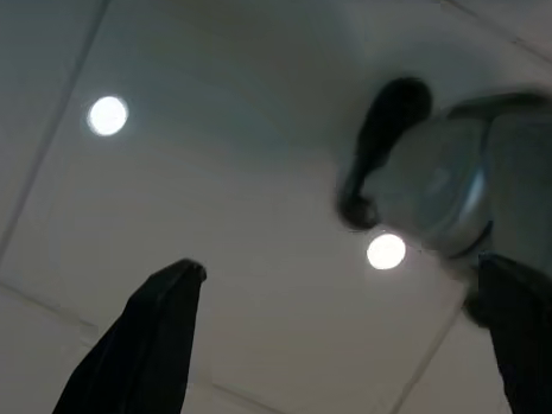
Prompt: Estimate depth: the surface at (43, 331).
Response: Roughly 64.1 centimetres

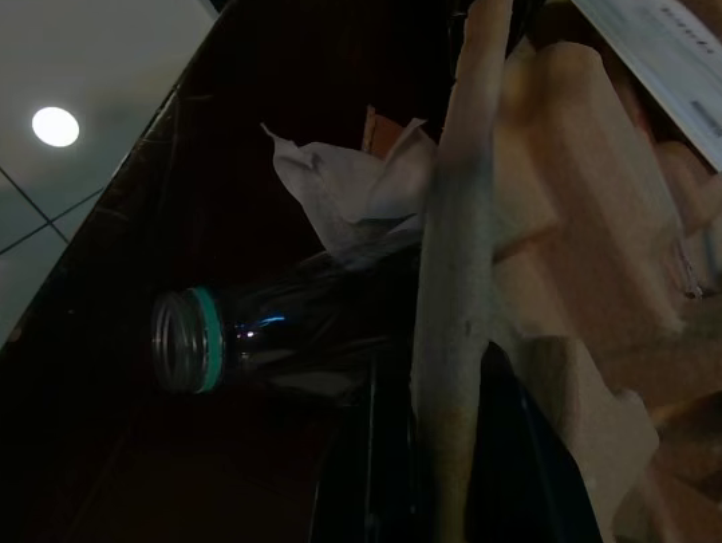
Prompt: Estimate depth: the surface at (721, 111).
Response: Roughly 18.5 centimetres

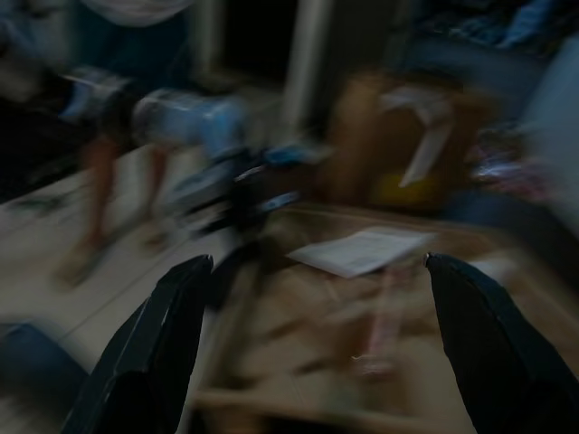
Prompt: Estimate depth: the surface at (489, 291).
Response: Roughly 8.1 centimetres

